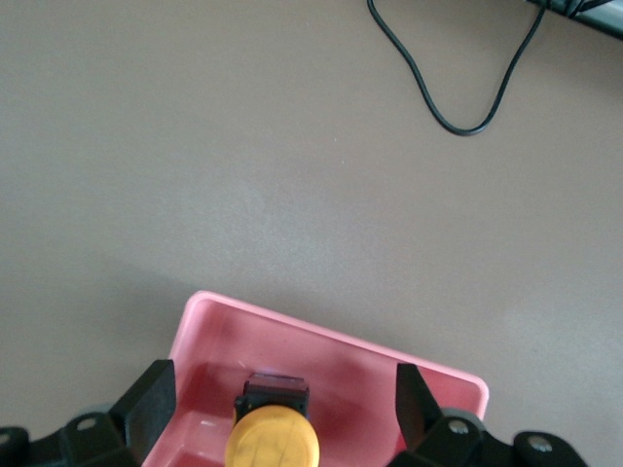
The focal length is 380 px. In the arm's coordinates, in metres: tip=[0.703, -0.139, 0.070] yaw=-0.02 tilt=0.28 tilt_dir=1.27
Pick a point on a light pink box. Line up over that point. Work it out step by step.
Light pink box: pixel (331, 355)
Spot straight below the gripper: (286, 348)
Gap right in the picture ≈ 0.028 m
Gap up in the picture ≈ -0.005 m
Picture right, in the arm's axes = (cos(yaw), sin(yaw)) = (cos(-0.02), sin(-0.02)) = (1.000, -0.020)
Picture up, in the arm's axes = (-sin(yaw), cos(yaw)) = (0.020, 1.000)
Move = gap right * picture right + gap up * picture up = 0.028 * (1.000, -0.020) + (-0.005) * (0.020, 1.000) = (0.028, -0.006) m
Target = tip + move = (0.703, -0.139) + (0.028, -0.006) = (0.731, -0.145) m
Distance to move = sqrt(0.028^2 + (-0.006)^2) = 0.029 m
Lined up to begin with (within 0.02 m)? 0.029 >= 0.02, so no
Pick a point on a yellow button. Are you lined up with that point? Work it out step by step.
Yellow button: pixel (271, 449)
Spot straight below the gripper: (286, 348)
Gap right in the picture ≈ -0.007 m
Gap up in the picture ≈ -0.028 m
Picture right, in the arm's axes = (cos(yaw), sin(yaw)) = (cos(-0.02), sin(-0.02)) = (1.000, -0.020)
Picture up, in the arm's axes = (-sin(yaw), cos(yaw)) = (0.020, 1.000)
Move = gap right * picture right + gap up * picture up = -0.007 * (1.000, -0.020) + (-0.028) * (0.020, 1.000) = (-0.008, -0.028) m
Target = tip + move = (0.703, -0.139) + (-0.008, -0.028) = (0.695, -0.167) m
Distance to move = sqrt((-0.008)^2 + (-0.028)^2) = 0.029 m
Lined up (within 0.02 m)? 0.029 >= 0.02, so no
